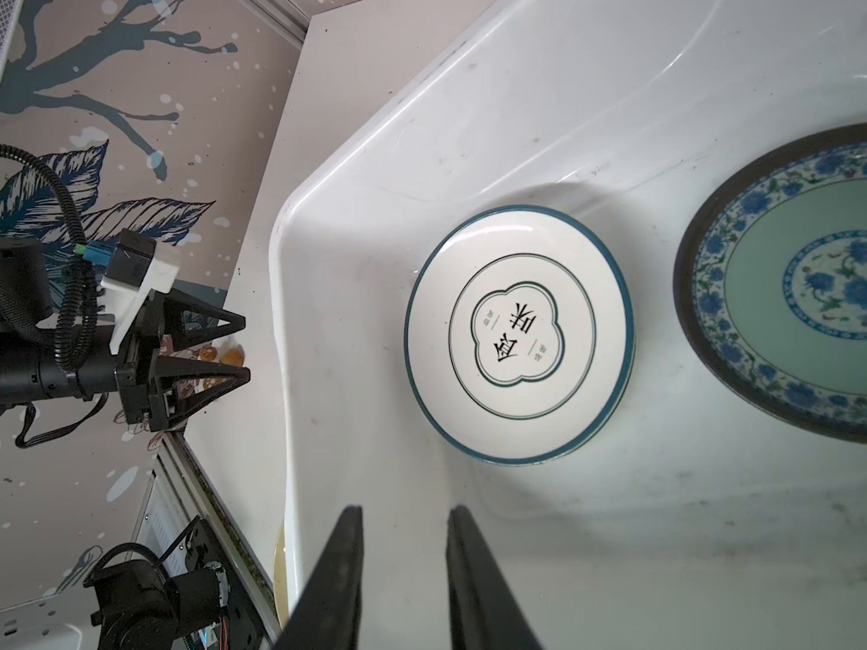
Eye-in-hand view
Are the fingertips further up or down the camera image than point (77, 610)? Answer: up
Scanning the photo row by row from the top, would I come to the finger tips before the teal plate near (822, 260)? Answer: no
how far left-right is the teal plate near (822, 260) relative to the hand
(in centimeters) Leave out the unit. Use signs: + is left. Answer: -23.1
